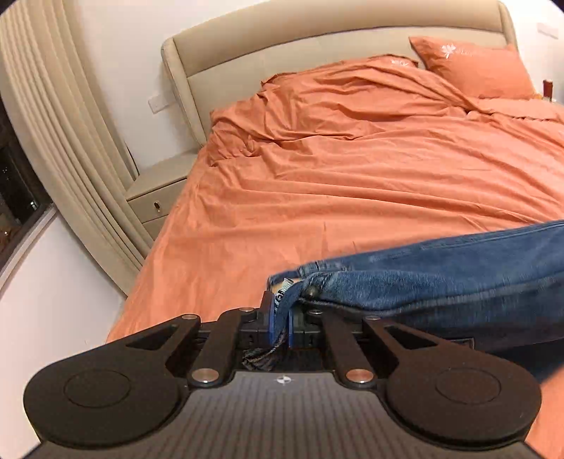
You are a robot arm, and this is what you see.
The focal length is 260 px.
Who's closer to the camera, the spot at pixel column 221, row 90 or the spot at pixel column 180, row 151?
the spot at pixel column 221, row 90

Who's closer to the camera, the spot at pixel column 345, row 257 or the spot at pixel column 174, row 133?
the spot at pixel column 345, row 257

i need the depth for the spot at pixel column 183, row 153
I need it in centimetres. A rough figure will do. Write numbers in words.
one hundred thirty-nine centimetres

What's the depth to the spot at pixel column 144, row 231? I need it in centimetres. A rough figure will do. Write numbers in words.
one hundred twenty-eight centimetres

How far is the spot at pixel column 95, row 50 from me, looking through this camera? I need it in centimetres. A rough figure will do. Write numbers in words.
ninety-three centimetres

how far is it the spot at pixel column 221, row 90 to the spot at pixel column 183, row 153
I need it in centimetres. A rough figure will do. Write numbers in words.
forty-seven centimetres

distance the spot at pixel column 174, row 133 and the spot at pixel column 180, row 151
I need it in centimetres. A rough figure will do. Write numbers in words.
twelve centimetres

